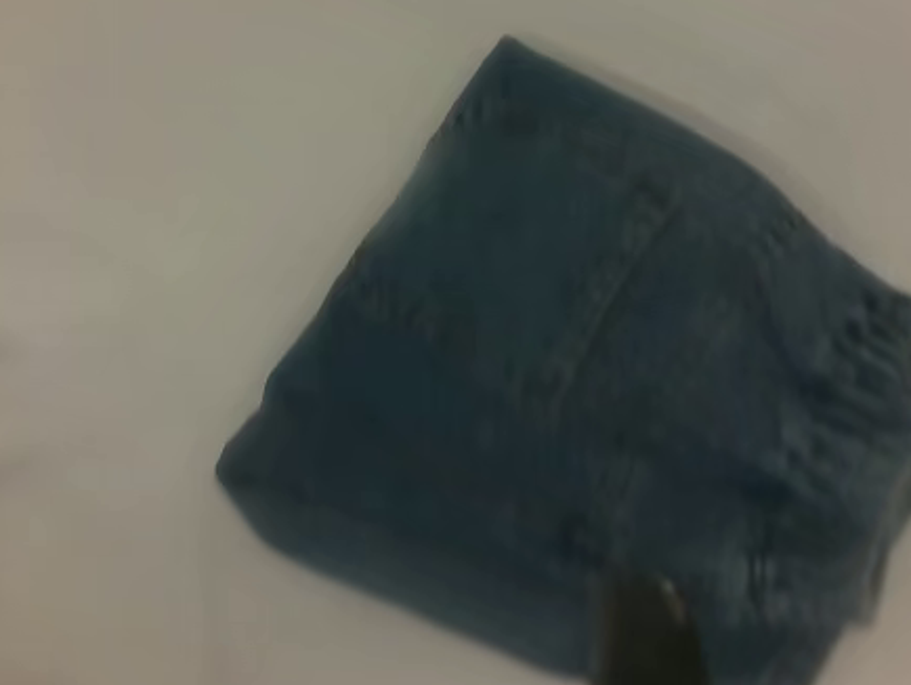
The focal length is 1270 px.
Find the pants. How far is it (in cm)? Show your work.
Position in the image: (578, 408)
Edge pixels: (349, 260), (882, 573)
Apparent size = √((882 - 349)² + (573 - 260)²) = 618 px
Physical size ≈ 26.8 cm
Depth = focal length · physical size / apparent size = 1270 · 26.8 / 618 = 55.1 cm
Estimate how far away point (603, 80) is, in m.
0.618
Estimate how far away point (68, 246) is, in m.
0.614
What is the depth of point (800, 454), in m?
0.549
